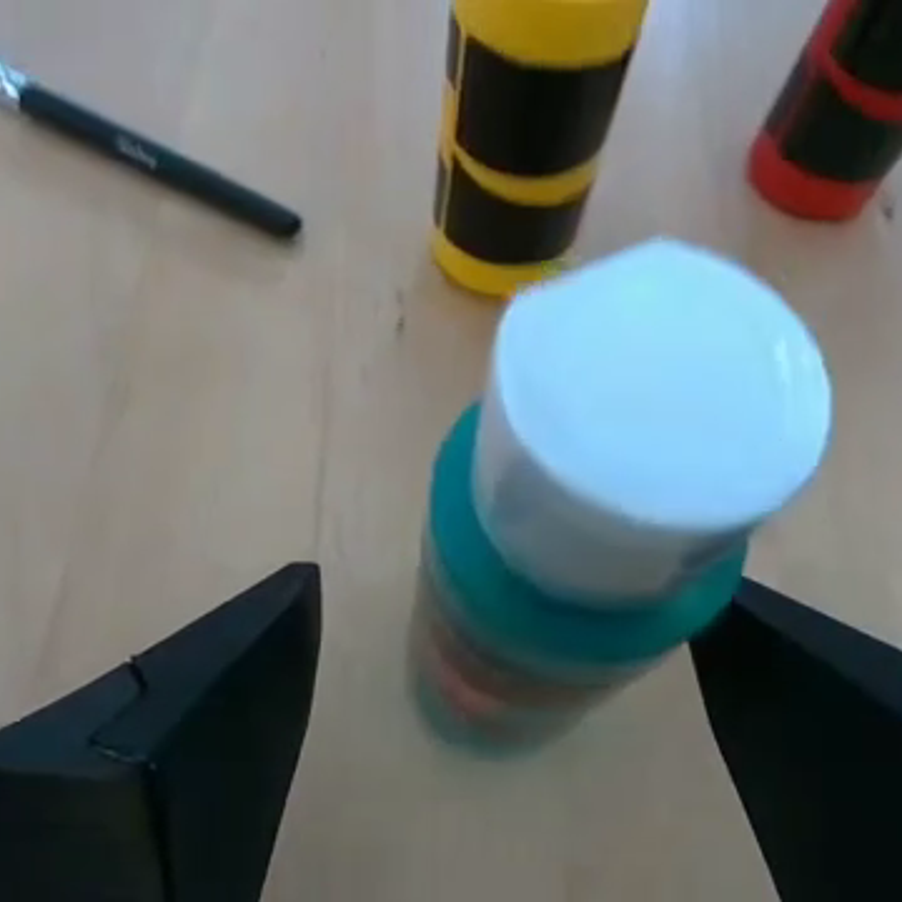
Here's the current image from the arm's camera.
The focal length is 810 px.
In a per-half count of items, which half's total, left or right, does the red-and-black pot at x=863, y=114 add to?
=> right
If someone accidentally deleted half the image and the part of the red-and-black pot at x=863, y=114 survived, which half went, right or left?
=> left
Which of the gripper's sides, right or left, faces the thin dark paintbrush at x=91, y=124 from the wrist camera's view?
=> left
